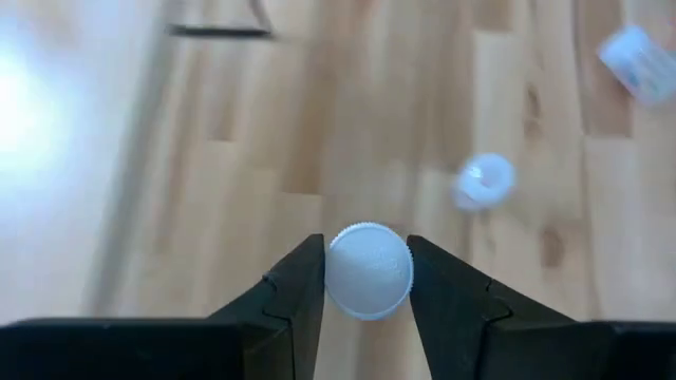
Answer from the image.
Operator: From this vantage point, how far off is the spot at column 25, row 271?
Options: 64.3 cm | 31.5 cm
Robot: 31.5 cm
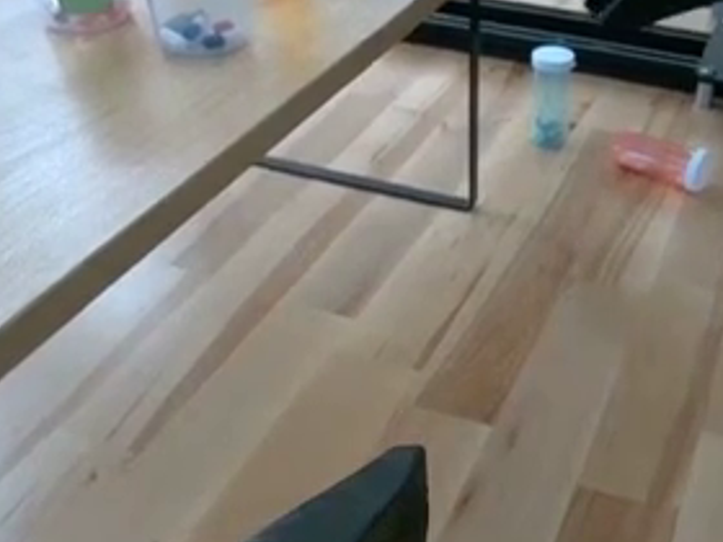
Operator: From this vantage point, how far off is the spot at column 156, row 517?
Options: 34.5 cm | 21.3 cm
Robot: 34.5 cm
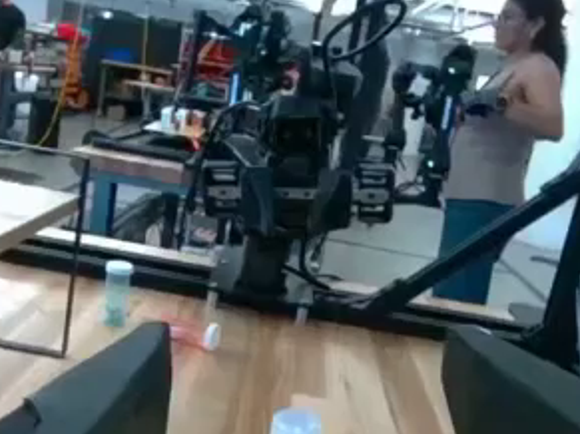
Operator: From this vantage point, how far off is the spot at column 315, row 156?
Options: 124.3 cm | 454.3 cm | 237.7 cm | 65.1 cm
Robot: 65.1 cm
